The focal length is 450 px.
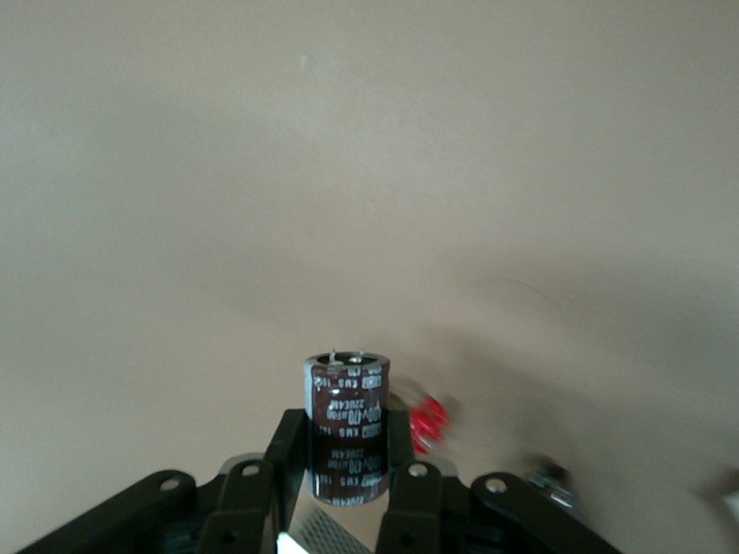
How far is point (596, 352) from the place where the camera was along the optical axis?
0.871 feet

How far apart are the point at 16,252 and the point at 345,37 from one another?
1.108ft

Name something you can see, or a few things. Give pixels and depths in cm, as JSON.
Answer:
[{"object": "red valve", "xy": [428, 421], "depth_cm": 26.3}, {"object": "dark brown capacitor", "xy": [346, 399], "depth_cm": 14.2}]

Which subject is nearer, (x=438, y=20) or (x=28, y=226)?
(x=438, y=20)

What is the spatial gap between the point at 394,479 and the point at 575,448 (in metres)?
0.203

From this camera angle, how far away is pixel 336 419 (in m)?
0.142

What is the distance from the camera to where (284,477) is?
0.409 feet

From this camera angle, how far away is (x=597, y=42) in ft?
0.800

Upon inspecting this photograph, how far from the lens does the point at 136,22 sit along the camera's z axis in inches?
12.74

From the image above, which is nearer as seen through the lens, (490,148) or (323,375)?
(323,375)

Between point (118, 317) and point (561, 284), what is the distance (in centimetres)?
33.8

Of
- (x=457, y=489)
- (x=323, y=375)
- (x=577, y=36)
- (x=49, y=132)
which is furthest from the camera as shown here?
(x=49, y=132)

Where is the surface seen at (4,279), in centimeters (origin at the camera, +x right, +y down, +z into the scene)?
(-33.0, -0.2, 39.6)

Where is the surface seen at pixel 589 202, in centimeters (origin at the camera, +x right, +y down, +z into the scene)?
(12.4, -4.6, 25.6)

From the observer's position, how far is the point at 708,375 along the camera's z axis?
0.250 metres

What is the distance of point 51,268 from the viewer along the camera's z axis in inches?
14.90

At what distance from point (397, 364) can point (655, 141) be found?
0.200 m

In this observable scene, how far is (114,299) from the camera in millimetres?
363
